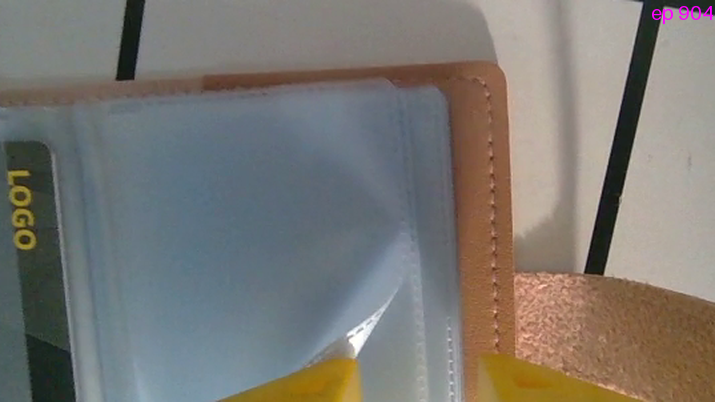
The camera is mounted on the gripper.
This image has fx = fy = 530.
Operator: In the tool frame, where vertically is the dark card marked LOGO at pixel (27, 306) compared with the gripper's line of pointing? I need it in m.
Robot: up by 0.009 m
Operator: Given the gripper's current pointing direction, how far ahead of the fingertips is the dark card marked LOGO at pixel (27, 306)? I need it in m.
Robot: 0.010 m
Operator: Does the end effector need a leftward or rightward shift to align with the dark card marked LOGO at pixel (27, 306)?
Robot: left
